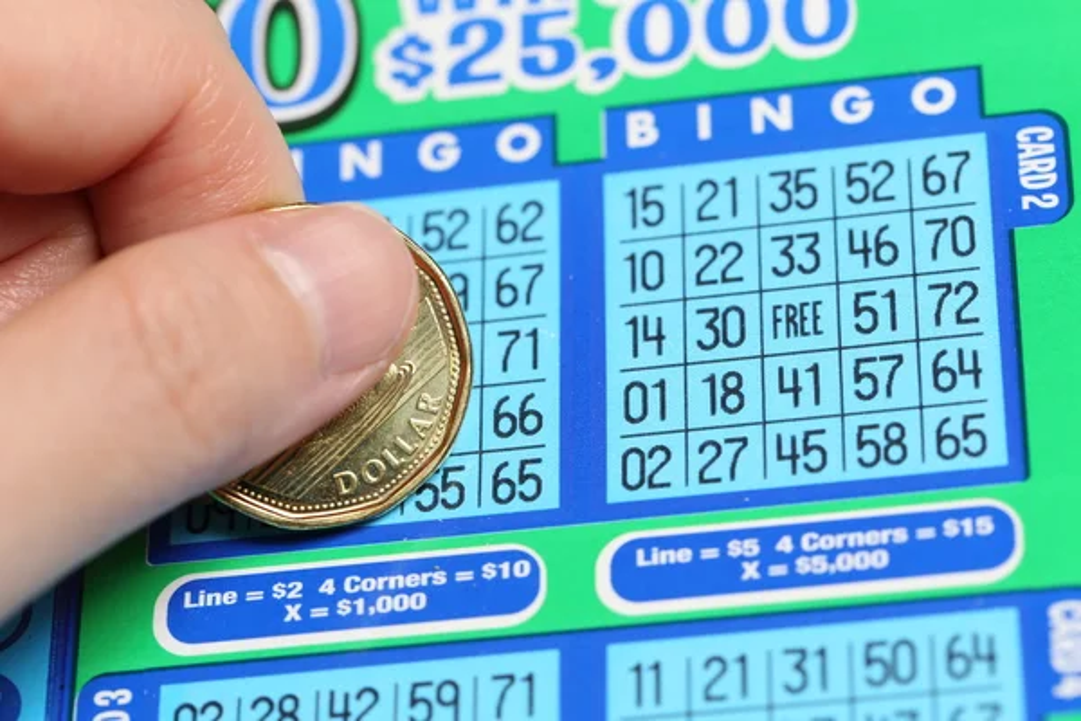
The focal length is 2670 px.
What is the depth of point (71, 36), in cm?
20.6
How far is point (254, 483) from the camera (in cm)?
21.3
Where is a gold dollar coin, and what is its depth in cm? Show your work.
Position in the image: (375, 428)
Edge pixels: (285, 525), (465, 327)
Size in pixels = sqrt((465 - 285)^2 + (525 - 327)^2) = 268 px
Physical size ≈ 2.1 cm
Distance = focal length * physical size / size in pixels = 2670 * 2.1 / 268 = 20.9 cm
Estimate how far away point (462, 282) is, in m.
0.224
